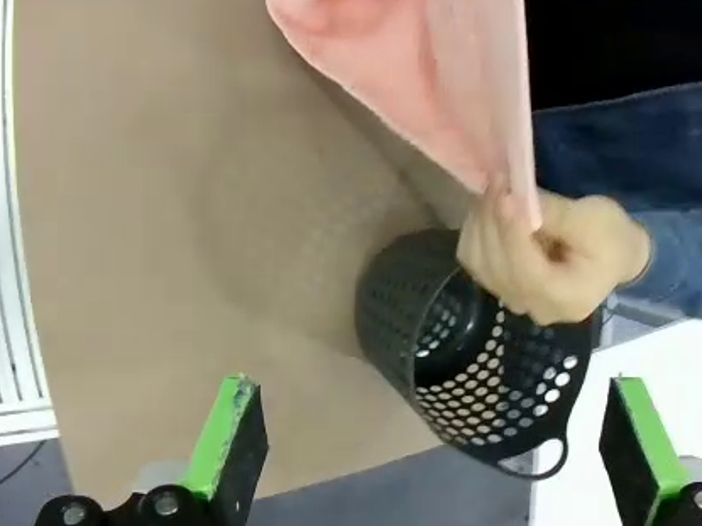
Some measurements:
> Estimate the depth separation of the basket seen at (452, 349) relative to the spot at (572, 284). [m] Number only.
0.456
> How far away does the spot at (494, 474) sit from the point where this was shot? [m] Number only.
2.108
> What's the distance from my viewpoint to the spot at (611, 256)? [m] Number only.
0.352
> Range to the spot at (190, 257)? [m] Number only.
0.651
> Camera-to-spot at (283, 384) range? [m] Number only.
0.722
